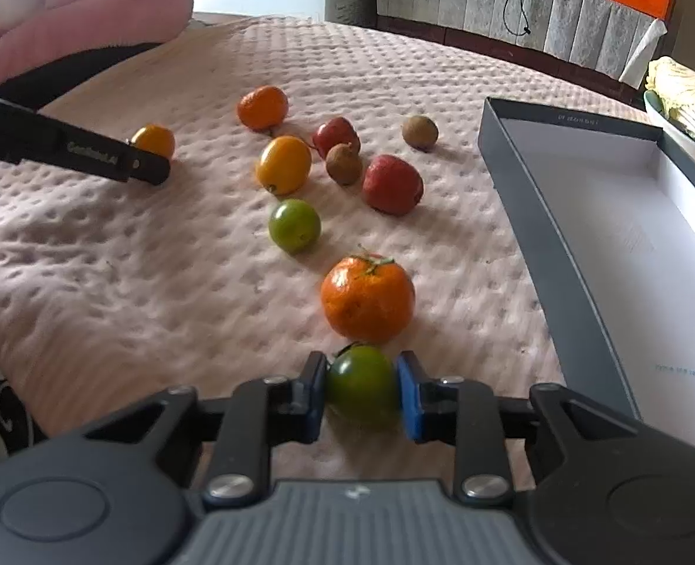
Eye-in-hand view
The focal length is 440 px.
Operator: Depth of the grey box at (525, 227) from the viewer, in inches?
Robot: About 9 in from the camera.
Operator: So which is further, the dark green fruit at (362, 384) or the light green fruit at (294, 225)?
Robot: The light green fruit is more distant.
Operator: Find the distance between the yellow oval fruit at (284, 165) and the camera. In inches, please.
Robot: 10 in.
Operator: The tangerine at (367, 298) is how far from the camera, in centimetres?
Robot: 17 cm from the camera.
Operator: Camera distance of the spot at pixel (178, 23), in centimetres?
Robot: 43 cm from the camera.
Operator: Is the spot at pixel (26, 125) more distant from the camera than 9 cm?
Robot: yes
